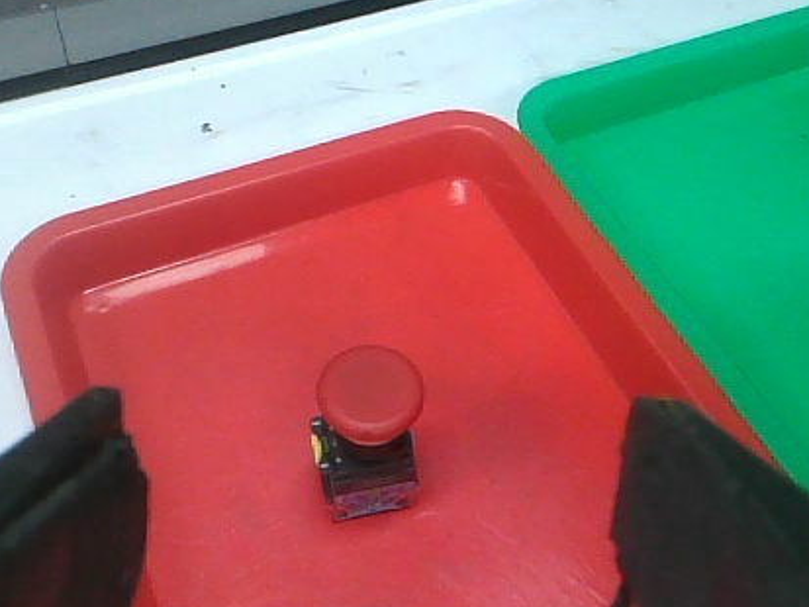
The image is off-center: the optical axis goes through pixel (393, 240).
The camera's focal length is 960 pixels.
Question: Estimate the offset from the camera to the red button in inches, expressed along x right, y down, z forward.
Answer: [-0.4, 2.0, 13.4]

